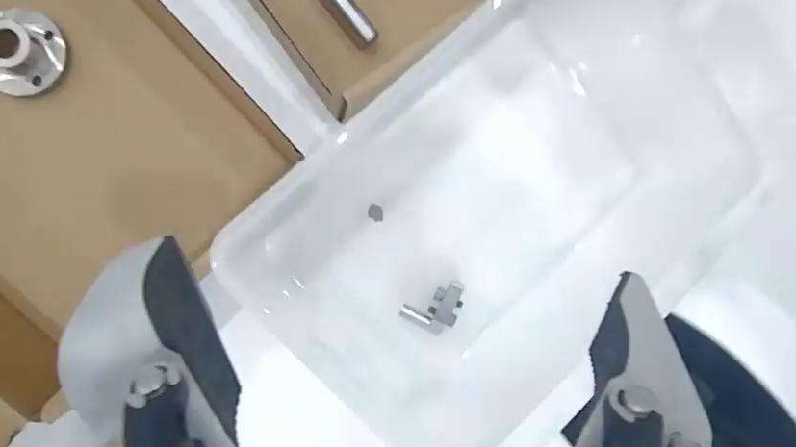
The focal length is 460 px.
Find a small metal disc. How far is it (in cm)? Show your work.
Location: (21, 45)
Edge pixels: (21, 9), (21, 96)
Size in pixels = 96 - 9 = 87 px
Real size: about 5.5 cm
Distance from the camera = focal length * real size / size in pixels = 460 * 5.5 / 87 = 29.1 cm
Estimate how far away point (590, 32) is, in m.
0.323
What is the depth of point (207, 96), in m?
0.306
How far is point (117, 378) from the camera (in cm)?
9.2
